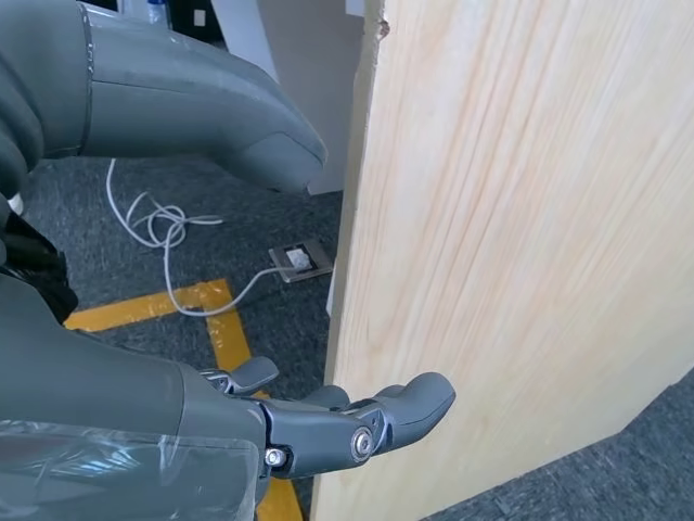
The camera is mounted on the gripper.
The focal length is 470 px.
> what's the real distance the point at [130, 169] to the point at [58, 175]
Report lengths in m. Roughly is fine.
The distance is about 0.17 metres.
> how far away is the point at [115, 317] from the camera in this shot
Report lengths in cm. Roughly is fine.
84 centimetres.
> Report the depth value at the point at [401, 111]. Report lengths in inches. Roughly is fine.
It's roughly 7 inches from the lens.
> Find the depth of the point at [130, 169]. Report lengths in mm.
Around 1157 millimetres.
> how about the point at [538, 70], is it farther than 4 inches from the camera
yes
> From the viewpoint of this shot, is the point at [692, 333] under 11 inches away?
no
